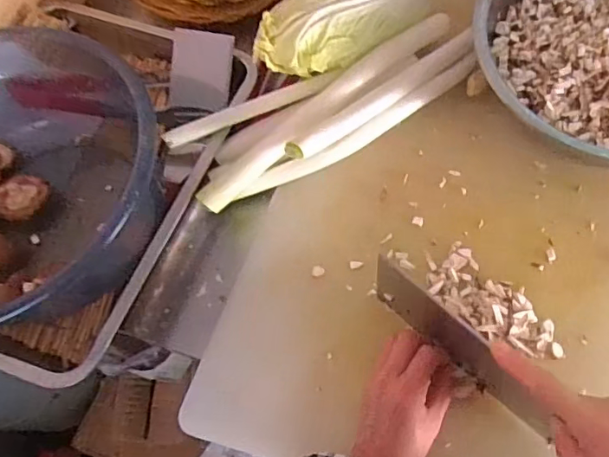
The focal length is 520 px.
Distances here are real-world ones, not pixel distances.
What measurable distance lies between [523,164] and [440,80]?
135 millimetres

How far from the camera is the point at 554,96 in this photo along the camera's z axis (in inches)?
19.08

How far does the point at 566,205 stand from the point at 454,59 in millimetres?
209

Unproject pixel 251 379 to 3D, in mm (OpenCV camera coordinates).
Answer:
(-47, 147, 513)

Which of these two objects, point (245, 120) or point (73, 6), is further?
point (73, 6)

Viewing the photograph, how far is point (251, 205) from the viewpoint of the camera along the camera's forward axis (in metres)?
0.581

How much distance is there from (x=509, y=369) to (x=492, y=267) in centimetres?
17.5

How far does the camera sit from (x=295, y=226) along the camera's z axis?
1.837 feet

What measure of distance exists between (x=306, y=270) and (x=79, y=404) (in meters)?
0.807

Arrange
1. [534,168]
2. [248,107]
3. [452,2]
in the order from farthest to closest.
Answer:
[452,2] → [248,107] → [534,168]

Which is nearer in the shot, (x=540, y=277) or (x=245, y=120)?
(x=540, y=277)

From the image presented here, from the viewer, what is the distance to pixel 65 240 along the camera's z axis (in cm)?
60.3

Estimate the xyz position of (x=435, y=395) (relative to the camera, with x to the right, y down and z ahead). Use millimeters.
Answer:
(113, 144, 424)

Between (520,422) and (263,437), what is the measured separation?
0.240m

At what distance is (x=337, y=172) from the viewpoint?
577mm

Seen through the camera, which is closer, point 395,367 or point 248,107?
point 395,367

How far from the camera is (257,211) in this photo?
22.70 inches

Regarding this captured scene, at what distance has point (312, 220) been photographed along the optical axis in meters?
0.558

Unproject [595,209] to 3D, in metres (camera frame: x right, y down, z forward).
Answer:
(0.310, -0.022, 0.503)

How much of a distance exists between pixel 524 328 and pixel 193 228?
377 mm

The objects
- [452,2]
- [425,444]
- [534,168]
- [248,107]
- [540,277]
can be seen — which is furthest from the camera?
[452,2]

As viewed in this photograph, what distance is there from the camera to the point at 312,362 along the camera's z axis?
50.8 centimetres

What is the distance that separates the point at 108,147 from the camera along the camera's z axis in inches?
25.65
